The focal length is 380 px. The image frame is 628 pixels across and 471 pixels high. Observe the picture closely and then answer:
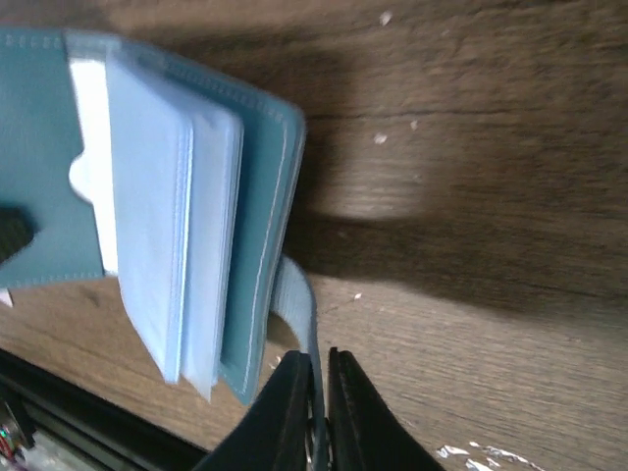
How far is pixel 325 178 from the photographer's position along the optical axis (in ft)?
0.363

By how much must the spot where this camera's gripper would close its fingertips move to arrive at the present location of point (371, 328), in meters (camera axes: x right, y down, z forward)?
(0.018, -0.004, 0.028)

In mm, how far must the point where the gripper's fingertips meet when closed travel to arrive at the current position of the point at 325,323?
38

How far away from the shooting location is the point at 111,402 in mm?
265

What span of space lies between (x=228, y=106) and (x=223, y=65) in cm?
2.7

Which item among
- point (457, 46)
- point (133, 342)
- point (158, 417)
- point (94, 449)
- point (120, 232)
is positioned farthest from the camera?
point (94, 449)

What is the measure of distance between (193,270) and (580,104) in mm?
97

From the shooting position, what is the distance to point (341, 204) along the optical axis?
0.111m

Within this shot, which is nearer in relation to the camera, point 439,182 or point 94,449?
point 439,182

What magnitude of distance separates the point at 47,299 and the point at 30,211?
0.124 metres

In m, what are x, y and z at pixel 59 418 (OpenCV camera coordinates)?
(-0.218, 0.158, 0.326)

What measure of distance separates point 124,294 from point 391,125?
11.9 cm

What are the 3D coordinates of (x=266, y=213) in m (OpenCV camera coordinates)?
(-0.011, -0.005, 0.093)

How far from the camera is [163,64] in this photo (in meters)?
0.109

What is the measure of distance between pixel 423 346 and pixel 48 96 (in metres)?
0.145

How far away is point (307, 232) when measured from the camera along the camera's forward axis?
12.1 cm

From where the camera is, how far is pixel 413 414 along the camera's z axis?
0.425ft

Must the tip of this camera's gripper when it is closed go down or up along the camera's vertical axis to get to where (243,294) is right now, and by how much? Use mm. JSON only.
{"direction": "up", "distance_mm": 18}

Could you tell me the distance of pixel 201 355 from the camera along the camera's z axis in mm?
117

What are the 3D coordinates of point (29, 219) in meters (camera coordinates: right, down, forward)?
(-0.108, -0.006, 0.144)

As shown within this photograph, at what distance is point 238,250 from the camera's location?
102mm

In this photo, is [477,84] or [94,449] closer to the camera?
[477,84]

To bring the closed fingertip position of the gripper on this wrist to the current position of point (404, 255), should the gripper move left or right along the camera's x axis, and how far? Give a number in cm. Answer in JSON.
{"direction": "right", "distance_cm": 2.5}

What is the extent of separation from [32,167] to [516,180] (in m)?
0.156

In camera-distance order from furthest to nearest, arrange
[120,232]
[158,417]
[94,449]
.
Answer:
[94,449] > [158,417] > [120,232]

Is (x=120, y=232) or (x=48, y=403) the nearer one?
(x=120, y=232)

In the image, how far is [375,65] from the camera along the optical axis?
92 mm
